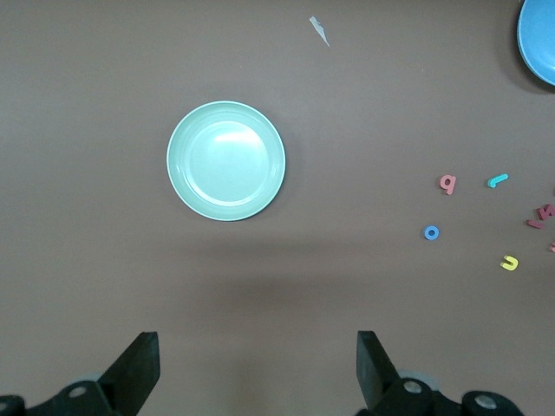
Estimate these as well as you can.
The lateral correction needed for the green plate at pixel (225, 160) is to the left.
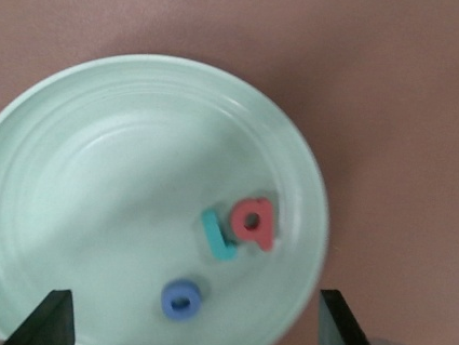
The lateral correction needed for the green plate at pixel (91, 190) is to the left.
